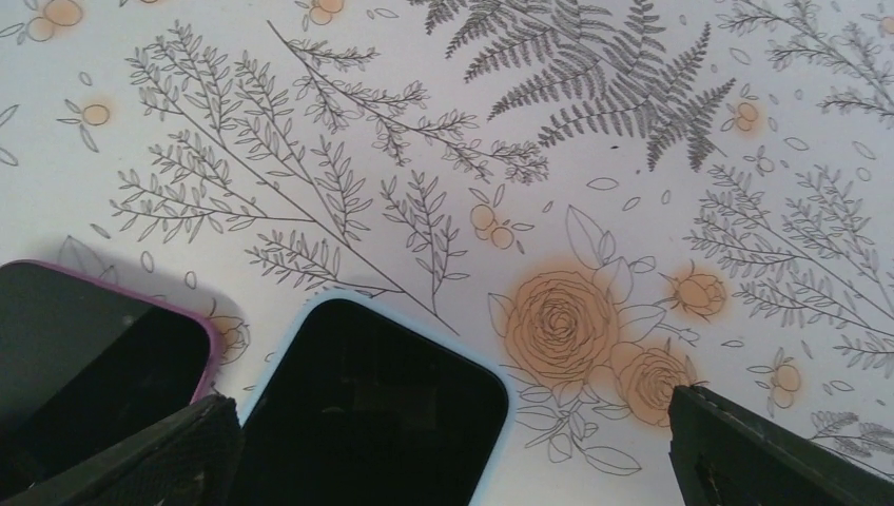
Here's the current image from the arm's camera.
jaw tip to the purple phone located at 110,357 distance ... 11.1 cm
